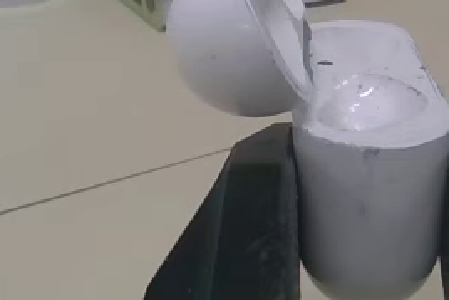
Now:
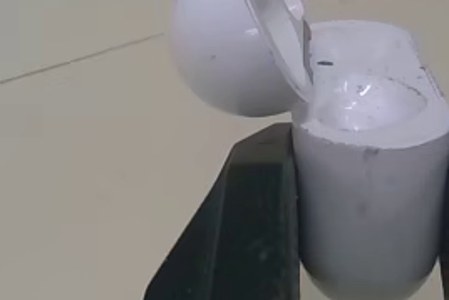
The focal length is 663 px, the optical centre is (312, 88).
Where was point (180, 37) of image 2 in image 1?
moved
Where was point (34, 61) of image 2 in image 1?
[201, 144]
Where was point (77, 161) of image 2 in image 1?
hidden
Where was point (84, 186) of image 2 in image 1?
hidden
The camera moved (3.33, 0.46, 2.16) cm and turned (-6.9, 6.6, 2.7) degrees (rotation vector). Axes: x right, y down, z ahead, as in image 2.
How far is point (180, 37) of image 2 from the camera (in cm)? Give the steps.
Match in image 1: it moved, so can't triangulate
Depth ≈ 8.0 cm
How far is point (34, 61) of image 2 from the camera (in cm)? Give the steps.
Match in image 1: (201, 144)
Lens distortion: small
Without the rotation = (201, 144) rotated by (6.9, -6.6, -2.7) degrees = (122, 71)
Disparity in x = 122 - 34 = 88 px
Pixels from centre = 122 - 312 = -190 px
Depth = (focal length × move right - pixels from centre × move ahead) / disparity = (663 × 3.33 - (-190) × 2.16) / 88 = (2207.79 - (-410.4)) / 88 = 2618.19 / 88 = 29.8 cm
